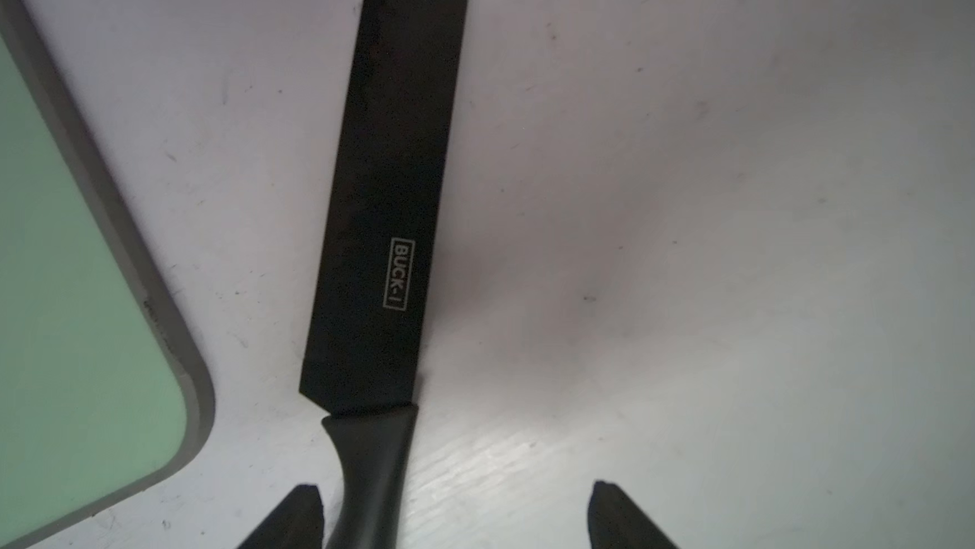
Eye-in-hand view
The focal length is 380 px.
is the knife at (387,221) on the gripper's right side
No.
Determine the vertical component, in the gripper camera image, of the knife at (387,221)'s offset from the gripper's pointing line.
Up 1.9 inches.
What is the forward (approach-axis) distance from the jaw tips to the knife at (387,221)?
2.8 inches.
